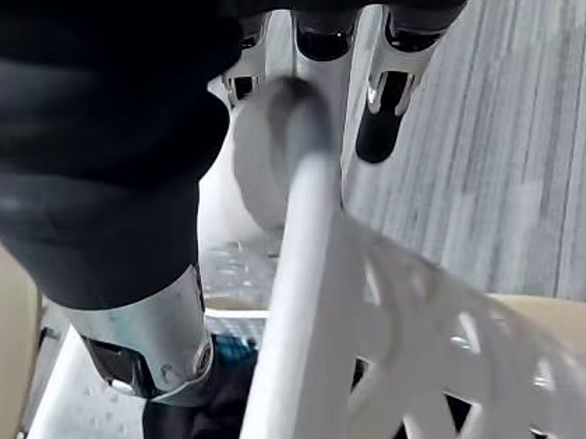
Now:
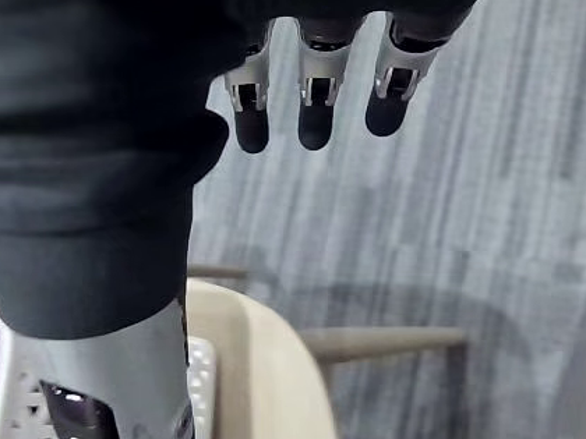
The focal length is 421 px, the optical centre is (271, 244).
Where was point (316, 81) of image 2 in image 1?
moved
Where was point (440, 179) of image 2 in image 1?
out of view
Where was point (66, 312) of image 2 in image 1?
on the gripper
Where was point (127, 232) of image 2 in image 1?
on the gripper
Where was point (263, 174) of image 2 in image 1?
[416, 206]
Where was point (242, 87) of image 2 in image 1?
on the gripper
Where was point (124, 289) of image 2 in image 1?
on the gripper
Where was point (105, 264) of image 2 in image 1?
on the gripper
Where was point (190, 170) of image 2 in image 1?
on the gripper
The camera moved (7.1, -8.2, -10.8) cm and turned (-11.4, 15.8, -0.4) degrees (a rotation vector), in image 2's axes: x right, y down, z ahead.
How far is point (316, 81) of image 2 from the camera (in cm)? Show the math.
Match in image 1: it moved, so can't triangulate
Estimated depth ≈ 16.9 cm
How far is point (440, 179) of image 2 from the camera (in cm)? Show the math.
Match in image 1: out of view, so can't triangulate
Estimated depth ≈ 68.4 cm
